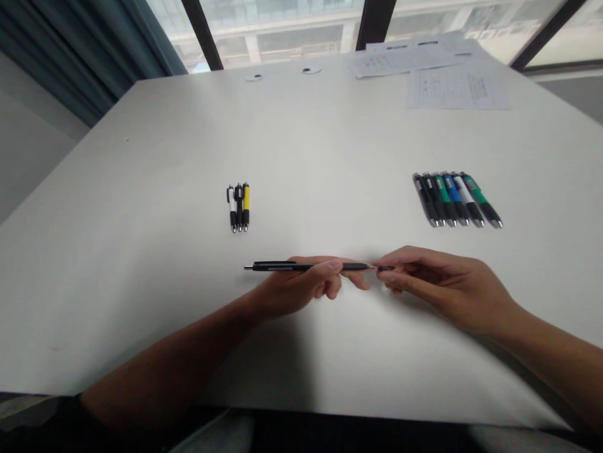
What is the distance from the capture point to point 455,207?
341mm

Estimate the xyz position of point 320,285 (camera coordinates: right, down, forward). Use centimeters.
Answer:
(2.3, 10.1, 25.6)

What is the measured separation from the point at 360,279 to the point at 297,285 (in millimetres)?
75

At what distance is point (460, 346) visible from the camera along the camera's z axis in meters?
0.242

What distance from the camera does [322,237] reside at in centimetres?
34.2

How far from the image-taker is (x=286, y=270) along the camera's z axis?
208 mm

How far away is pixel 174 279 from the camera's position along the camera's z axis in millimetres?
277

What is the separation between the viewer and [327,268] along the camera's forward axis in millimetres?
197

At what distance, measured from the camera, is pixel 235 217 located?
339mm

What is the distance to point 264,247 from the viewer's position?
311mm

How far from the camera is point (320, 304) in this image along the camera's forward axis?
265 millimetres

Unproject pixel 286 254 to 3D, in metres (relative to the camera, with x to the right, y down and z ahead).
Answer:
(-0.024, 0.057, 0.301)

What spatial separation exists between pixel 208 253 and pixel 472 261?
1.070 feet

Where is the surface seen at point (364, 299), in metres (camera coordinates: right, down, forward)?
(0.081, 0.128, 0.270)

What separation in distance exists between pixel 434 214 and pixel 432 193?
55 millimetres
